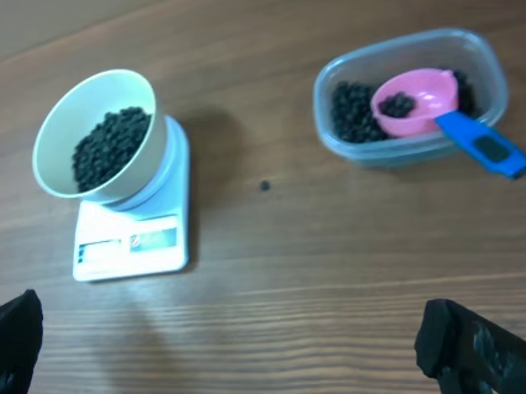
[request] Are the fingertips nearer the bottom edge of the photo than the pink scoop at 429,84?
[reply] Yes.
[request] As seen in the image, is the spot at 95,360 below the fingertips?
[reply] Yes.
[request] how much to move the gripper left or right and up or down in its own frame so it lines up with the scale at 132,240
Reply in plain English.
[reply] The sideways and vertical offset from the gripper's axis to the scale at 132,240 is 12.5 centimetres to the left and 19.9 centimetres down.
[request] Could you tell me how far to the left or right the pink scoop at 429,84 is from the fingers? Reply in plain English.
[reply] Lining my fingers up with the pink scoop at 429,84 takes a sideways move of 18.7 centimetres to the right.
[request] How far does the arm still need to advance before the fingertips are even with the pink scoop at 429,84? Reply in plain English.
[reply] The along-axis distance from the fingertips to the pink scoop at 429,84 works out to 32.2 centimetres.
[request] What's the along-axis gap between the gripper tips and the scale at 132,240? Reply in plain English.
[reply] Moving straight along its axis, the tool tip reaches the level of the scale at 132,240 after 32.3 centimetres.
